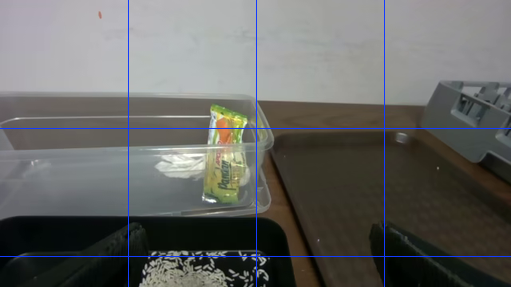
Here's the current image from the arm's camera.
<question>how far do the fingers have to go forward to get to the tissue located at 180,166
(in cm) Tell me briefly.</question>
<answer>15.7 cm ahead.</answer>
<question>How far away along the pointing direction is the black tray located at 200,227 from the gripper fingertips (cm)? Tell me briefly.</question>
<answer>12.2 cm.</answer>
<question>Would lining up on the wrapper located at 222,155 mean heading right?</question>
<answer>No</answer>
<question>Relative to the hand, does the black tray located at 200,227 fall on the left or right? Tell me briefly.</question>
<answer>The answer is left.</answer>
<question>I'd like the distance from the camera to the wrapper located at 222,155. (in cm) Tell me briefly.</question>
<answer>The depth is 26.9 cm.</answer>
